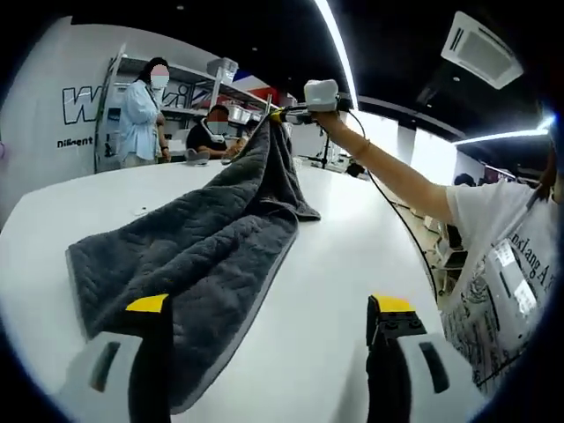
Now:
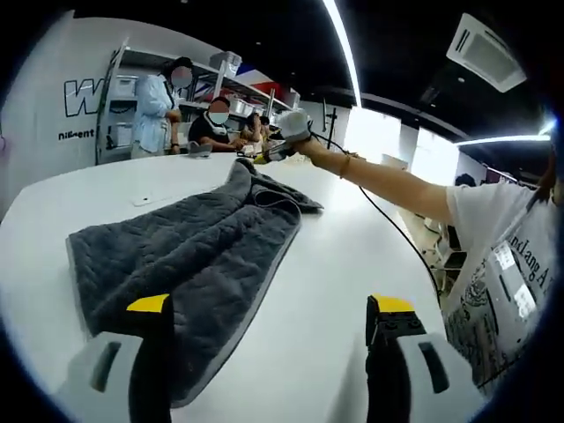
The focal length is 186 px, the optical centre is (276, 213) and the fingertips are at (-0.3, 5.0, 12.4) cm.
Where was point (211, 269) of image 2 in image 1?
[207, 280]
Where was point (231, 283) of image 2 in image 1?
[227, 294]
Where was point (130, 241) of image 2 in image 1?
[129, 251]
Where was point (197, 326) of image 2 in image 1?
[194, 337]
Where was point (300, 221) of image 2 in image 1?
[297, 229]
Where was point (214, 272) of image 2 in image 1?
[210, 284]
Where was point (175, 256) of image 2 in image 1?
[172, 268]
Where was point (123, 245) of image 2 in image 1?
[122, 255]
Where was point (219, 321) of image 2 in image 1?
[215, 332]
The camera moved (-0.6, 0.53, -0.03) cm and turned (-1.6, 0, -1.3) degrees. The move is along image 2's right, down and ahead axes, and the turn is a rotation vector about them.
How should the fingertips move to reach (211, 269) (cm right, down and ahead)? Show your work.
Match in image 1: (207, 280)
Lens distortion: small
Corrected for the turn = (207, 280) rotated by (1.6, 0, 1.3) degrees = (206, 273)
Parallax in x = 206 - 211 = -5 px, too small to triangulate
Depth ~ 19.1 cm
Right of the camera ~ -7.2 cm
Down from the camera ~ 6.1 cm
Offset = (right, down, depth) - fingertips = (-7.2, 6.1, 19.1) - (-0.3, 5.0, 12.4) = (-6.9, 1.1, 6.7) cm
Is that point where the fingertips would close? no
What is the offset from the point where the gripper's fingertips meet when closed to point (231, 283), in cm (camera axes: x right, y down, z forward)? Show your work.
Match in image 1: (227, 294)
Lens distortion: small
Corrected for the turn = (227, 294) rotated by (1.6, 0, 1.3) degrees = (226, 287)
Parallax in x = 226 - 231 = -5 px, too small to triangulate
Depth ~ 18.1 cm
Right of the camera ~ -4.7 cm
Down from the camera ~ 7.3 cm
Offset = (right, down, depth) - fingertips = (-4.7, 7.3, 18.1) - (-0.3, 5.0, 12.4) = (-4.4, 2.3, 5.7) cm
Is that point where the fingertips would close? no
